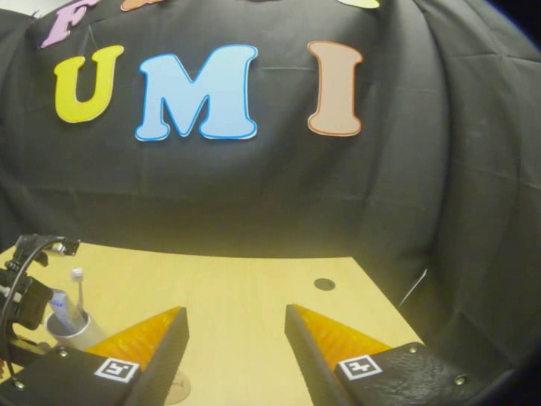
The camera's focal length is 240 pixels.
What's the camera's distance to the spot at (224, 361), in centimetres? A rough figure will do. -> 32
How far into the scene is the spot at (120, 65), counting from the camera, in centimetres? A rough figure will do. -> 55
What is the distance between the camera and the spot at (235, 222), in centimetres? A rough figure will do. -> 68
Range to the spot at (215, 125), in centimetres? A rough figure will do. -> 60
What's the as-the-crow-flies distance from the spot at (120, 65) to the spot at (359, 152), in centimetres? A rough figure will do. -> 82
